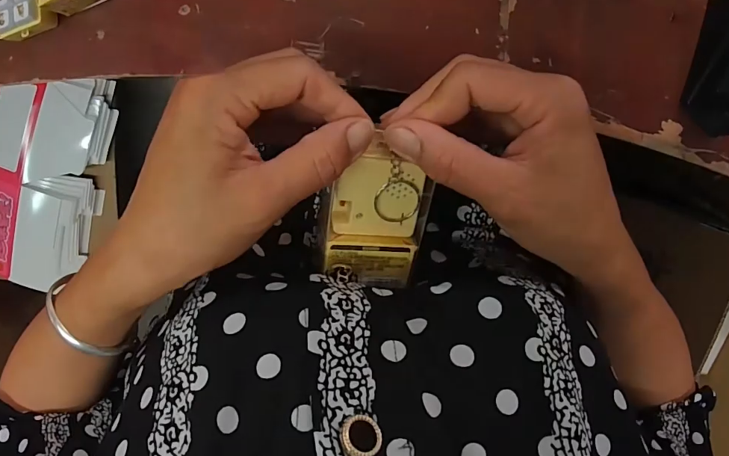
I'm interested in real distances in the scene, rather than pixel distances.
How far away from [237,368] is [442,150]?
0.126 m

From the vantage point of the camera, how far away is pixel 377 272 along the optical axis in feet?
0.823

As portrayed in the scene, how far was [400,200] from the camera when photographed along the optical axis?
0.774 feet

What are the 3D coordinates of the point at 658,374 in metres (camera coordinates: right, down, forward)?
(0.200, 0.091, 0.253)

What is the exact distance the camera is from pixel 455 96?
0.641 ft

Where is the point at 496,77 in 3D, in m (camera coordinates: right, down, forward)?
(0.057, -0.065, 0.186)

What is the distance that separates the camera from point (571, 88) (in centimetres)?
17.8

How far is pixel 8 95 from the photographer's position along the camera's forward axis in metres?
0.637

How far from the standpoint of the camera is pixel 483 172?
19.3cm

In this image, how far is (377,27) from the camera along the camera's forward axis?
0.324 meters

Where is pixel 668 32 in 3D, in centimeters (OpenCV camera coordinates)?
(29.3, -19.2, 34.4)

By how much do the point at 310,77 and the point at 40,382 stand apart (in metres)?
0.256

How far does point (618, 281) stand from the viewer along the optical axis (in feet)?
0.709

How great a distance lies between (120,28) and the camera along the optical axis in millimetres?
299

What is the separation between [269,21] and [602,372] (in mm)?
309
